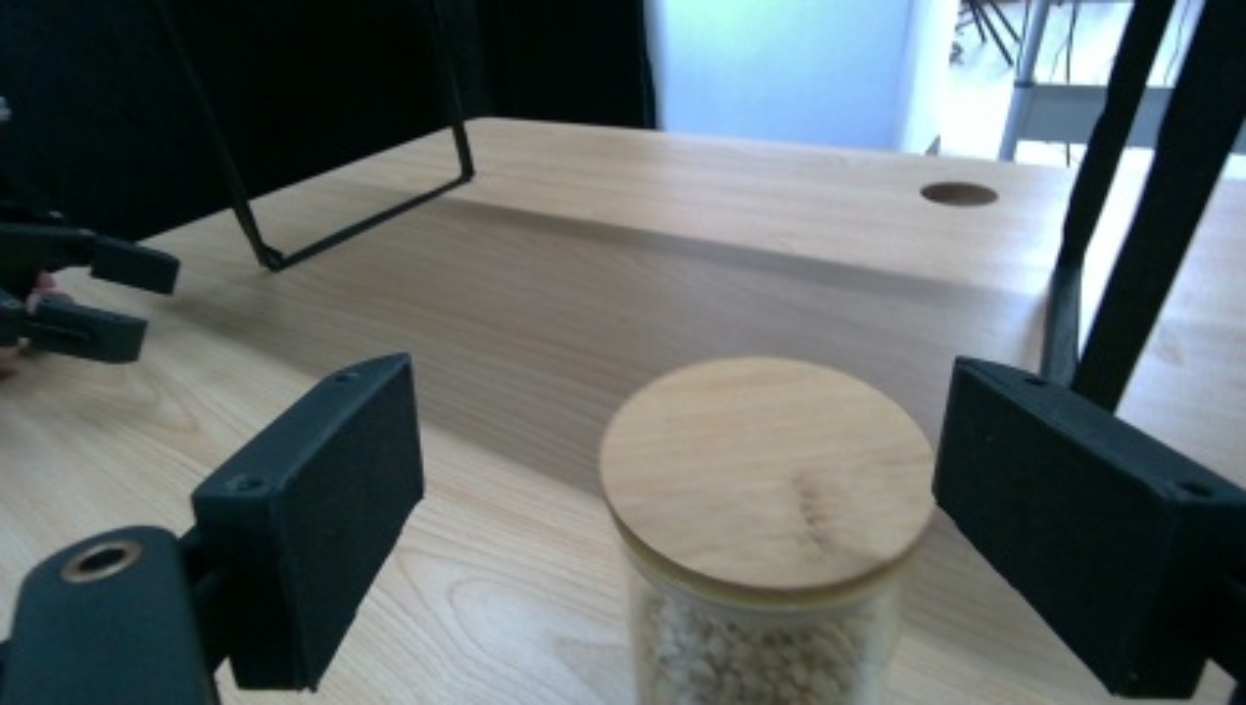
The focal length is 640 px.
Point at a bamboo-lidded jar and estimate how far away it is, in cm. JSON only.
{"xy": [768, 462], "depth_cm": 12.9}
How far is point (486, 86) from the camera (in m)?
1.615
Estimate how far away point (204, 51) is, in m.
1.140
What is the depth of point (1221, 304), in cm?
31.0
